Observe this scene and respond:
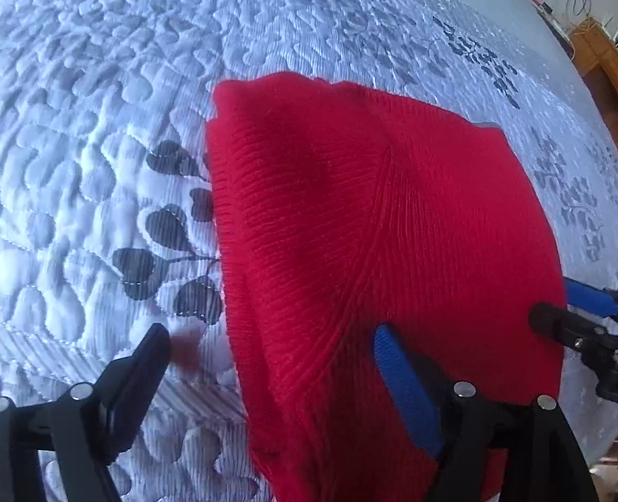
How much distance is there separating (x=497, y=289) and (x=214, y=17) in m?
0.28

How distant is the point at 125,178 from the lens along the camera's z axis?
0.13 metres

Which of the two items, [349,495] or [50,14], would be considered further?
[50,14]

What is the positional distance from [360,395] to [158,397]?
8.0 centimetres

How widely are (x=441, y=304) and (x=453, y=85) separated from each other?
0.951ft

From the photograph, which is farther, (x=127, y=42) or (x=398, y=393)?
(x=127, y=42)

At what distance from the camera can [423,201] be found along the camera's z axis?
0.15 metres

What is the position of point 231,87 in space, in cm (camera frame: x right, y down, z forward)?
(-3.7, -8.2, 14.0)

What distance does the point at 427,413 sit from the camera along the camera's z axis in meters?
0.07

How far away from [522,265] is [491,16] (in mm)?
676

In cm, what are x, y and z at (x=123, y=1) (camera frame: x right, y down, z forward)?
(-14.4, -20.6, 16.5)

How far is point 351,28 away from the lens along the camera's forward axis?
25.8 centimetres

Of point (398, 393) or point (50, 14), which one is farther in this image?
point (50, 14)

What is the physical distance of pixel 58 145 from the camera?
0.12 m

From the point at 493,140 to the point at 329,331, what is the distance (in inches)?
8.89

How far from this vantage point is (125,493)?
88 millimetres

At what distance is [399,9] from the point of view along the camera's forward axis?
1.070ft

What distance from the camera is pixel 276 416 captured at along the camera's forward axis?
0.11m

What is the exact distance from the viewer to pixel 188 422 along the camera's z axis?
112 mm

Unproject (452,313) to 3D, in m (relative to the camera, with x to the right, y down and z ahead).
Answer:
(0.067, 0.029, 0.135)

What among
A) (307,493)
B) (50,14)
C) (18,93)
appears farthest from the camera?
(50,14)

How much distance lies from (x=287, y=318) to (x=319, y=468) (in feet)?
0.19

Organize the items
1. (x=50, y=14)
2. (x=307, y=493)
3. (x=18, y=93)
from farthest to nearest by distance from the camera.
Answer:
1. (x=50, y=14)
2. (x=18, y=93)
3. (x=307, y=493)
